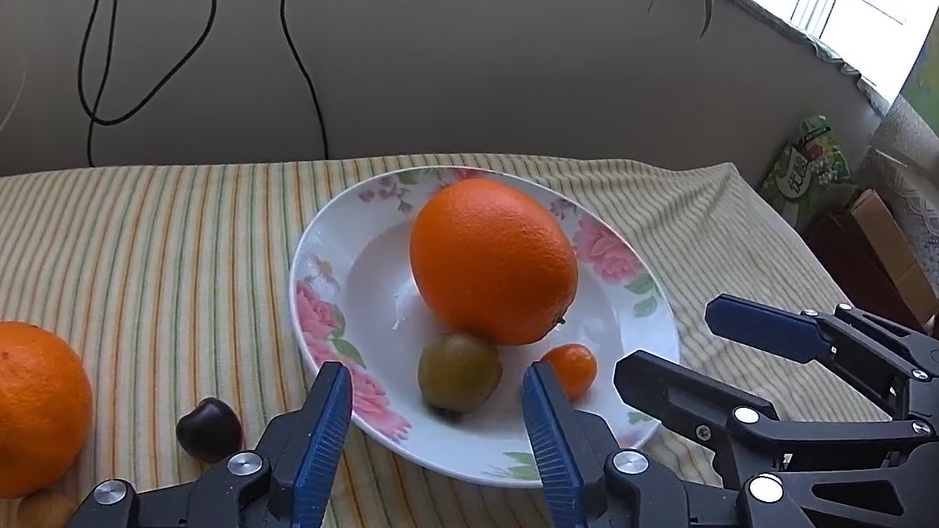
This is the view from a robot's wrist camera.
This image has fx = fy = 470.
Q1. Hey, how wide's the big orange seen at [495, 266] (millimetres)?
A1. 71mm

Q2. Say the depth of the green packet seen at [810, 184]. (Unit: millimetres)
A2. 621mm

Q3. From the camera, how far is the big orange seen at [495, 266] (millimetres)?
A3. 175mm

